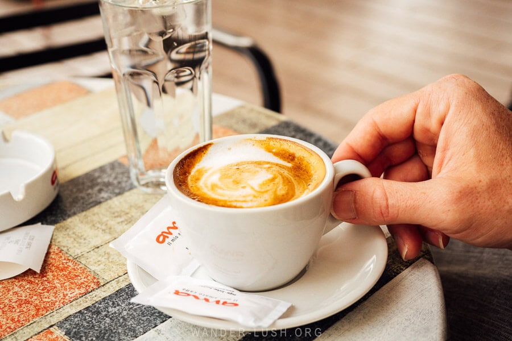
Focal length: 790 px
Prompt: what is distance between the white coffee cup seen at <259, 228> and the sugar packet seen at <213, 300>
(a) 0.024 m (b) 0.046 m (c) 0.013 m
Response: (b) 0.046 m

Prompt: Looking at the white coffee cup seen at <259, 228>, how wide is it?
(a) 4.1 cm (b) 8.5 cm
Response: (b) 8.5 cm

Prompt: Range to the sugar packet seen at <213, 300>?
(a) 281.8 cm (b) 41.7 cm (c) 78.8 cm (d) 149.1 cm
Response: (b) 41.7 cm

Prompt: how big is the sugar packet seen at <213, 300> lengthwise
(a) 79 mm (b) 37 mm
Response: (a) 79 mm

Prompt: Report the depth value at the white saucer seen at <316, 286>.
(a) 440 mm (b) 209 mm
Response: (a) 440 mm

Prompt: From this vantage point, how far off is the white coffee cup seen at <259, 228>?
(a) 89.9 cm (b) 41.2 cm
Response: (b) 41.2 cm

